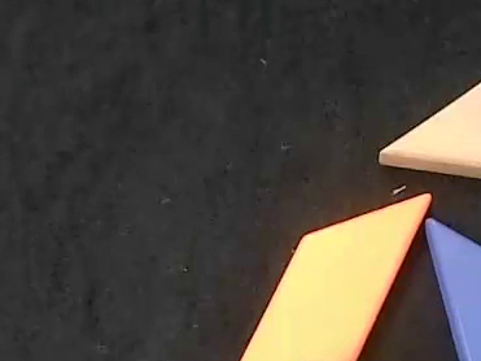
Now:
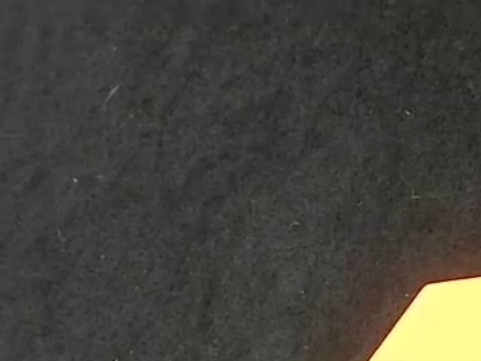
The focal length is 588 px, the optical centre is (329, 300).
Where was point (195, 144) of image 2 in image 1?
[48, 139]
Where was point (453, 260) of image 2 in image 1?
[333, 206]
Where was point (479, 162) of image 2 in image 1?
[344, 99]
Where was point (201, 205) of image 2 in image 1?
[66, 201]
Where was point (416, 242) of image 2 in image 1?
[293, 194]
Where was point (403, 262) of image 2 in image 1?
[284, 218]
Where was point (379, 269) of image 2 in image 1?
[260, 230]
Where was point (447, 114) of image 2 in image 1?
[304, 54]
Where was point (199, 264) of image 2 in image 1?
[74, 262]
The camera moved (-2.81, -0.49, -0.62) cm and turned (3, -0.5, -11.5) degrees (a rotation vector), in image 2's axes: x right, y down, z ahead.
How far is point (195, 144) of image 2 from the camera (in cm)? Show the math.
In image 1: (48, 139)
Lens distortion: small
Without the rotation = (48, 139) rotated by (-3, 0.5, 11.5) degrees = (92, 121)
Parallax in x = 92 - 195 = -103 px
Pixels from centre = 92 - 329 = -237 px
Depth = (focal length * move right - pixels from centre * move ahead) / parallax = (588 * (-2.81) - (-237) * (-0.62)) / (-103) = (-1652.28 - 146.94) / (-103) = -1799.22 / (-103) = 17.5 cm
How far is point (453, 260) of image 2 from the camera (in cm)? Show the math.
In image 1: (333, 206)
Lens distortion: small
Without the rotation = (333, 206) rotated by (-3, 0.5, 11.5) degrees = (354, 240)
Parallax in x = 354 - 453 = -99 px
Pixels from centre = 354 - 329 = 25 px
Depth = (focal length * move right - pixels from centre * move ahead) / parallax = (588 * (-2.81) - 25 * (-0.62)) / (-99) = (-1652.28 - (-15.5)) / (-99) = -1636.78 / (-99) = 16.5 cm
